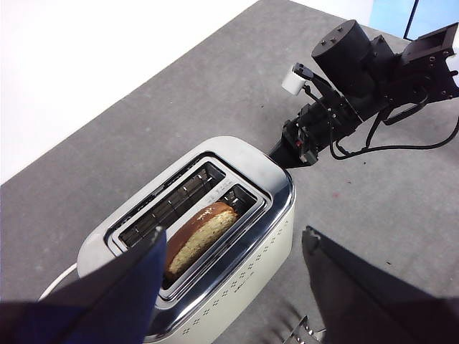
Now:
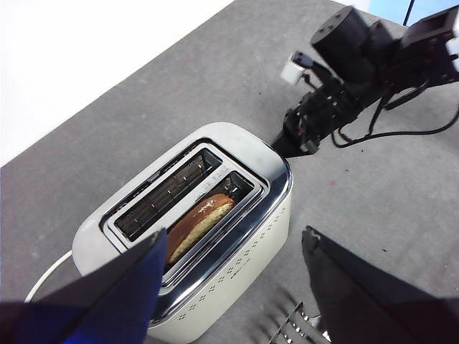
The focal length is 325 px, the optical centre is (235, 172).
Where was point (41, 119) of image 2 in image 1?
[48, 133]
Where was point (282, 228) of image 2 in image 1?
[285, 241]
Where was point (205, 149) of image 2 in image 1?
[208, 162]
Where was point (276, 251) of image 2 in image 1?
[280, 264]
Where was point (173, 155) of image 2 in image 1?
[178, 169]
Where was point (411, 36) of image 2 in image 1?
[411, 53]
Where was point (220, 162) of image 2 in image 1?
[223, 175]
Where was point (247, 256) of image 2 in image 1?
[250, 270]
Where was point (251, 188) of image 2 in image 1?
[254, 201]
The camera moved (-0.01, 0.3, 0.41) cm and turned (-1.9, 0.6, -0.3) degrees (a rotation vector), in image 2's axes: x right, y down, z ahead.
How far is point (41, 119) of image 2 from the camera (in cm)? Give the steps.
Match in image 1: (48, 133)
Lens distortion: small
Without the rotation = (48, 133) rotated by (1.9, -0.6, 0.3) degrees = (43, 121)
Parallax in x = 43 - 41 = 2 px, too small to triangulate
Depth by eye ≈ 67.6 cm
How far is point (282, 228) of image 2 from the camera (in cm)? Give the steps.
Match in image 1: (285, 241)
Lens distortion: small
Without the rotation = (285, 241) rotated by (1.9, -0.6, 0.3) degrees = (281, 230)
Parallax in y = 230 - 228 = 2 px, too small to triangulate
Depth by eye ≈ 43.6 cm
